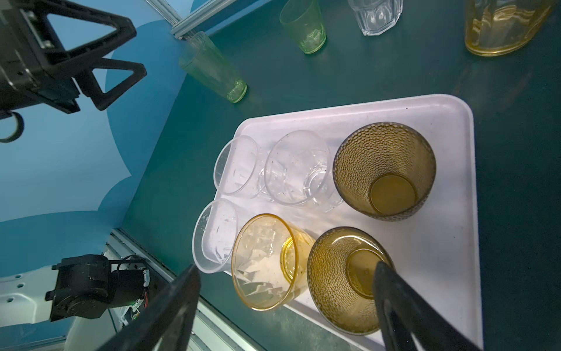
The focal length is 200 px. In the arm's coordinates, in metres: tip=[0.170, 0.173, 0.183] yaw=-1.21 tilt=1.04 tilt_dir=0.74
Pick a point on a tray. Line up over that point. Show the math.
Tray: at (431, 244)
Spot straight below the gripper: (361, 276)
Error right in the image ~ 0.073 m
Error up in the image ~ 0.028 m
Image right, in the arm's axes = (cos(yaw), sin(yaw)) = (cos(-1.21), sin(-1.21)) = (0.353, -0.936)
Image up, in the arm's axes = (-sin(yaw), cos(yaw)) = (0.936, 0.353)
Move = error right * image right + error up * image up = 0.073 * (0.353, -0.936) + 0.028 * (0.936, 0.353) = (0.052, -0.058) m
Goal = tip + move = (0.170, 0.173) + (0.052, -0.058) = (0.222, 0.115) m
Length of the move = sqrt(0.052**2 + (-0.058)**2) = 0.078 m
Already lined up (within 0.02 m)? 0.078 >= 0.02, so no
